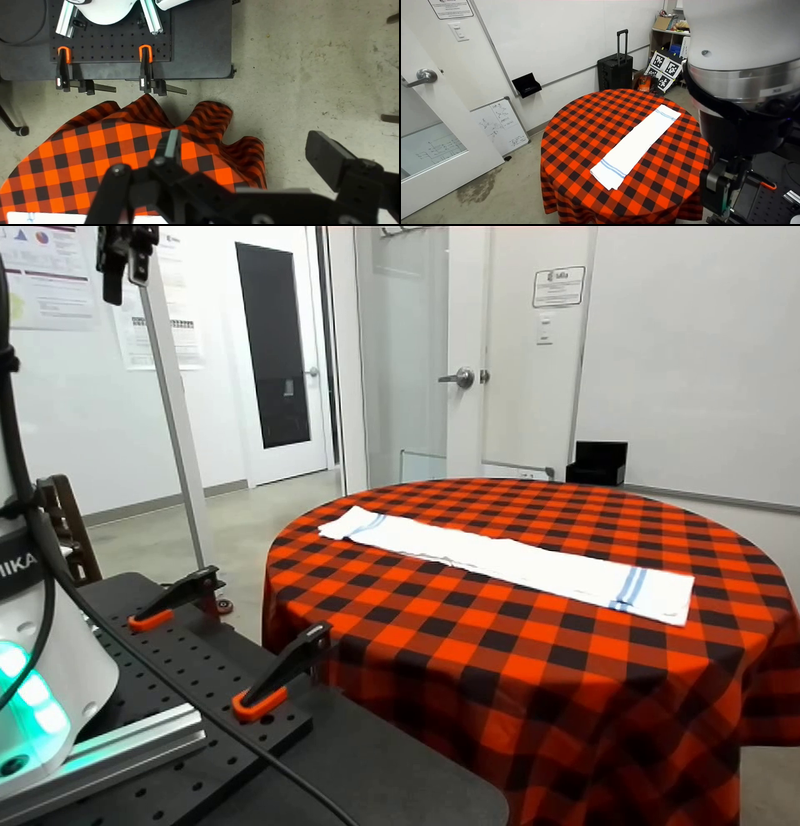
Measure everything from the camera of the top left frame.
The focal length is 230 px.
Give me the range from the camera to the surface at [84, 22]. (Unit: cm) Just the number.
54.2
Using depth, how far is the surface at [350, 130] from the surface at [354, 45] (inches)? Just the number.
17.6
